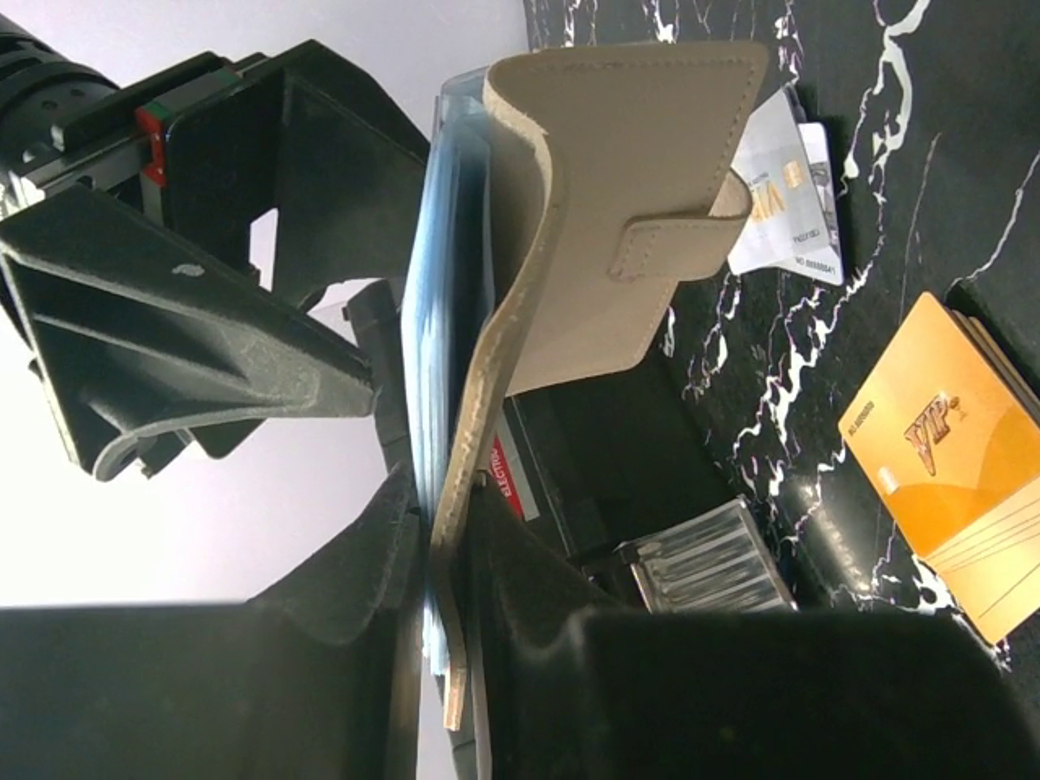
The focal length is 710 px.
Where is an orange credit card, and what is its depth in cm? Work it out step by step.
Location: (948, 442)
Endpoints: (883, 356), (991, 508)
Span in the image = √((991 − 883)² + (508 − 356)²) = 186 px
Actual span ≈ 5.3 cm
Distance from the camera = focal length × actual span ÷ span in the image = 710 × 5.3 ÷ 186 = 20.2 cm
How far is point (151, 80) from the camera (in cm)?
17.1
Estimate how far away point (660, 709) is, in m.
0.03
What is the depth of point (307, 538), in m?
0.78
